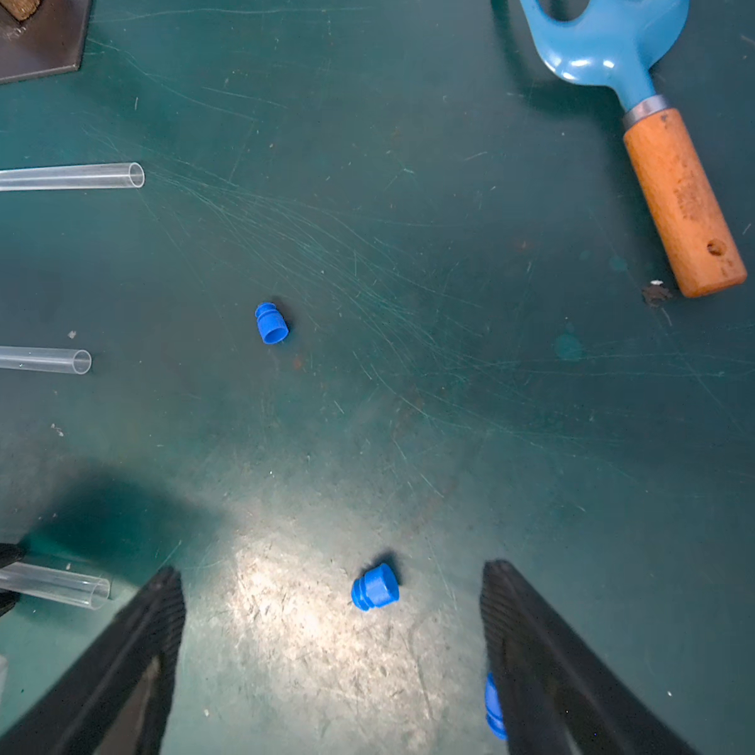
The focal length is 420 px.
Taking the tube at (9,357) as reference, the blue stopper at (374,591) appears on the right side in the photo.
Sliding the tube over to the orange handle would move it in the image in this vertical direction: up.
For the tube to get to the orange handle, it must be dragged across the image to the right.
Considering only the image's vertical axis, the way the orange handle lies from the blue stopper is up.
Pushing the orange handle to the tube moves it, in depth from the camera, farther
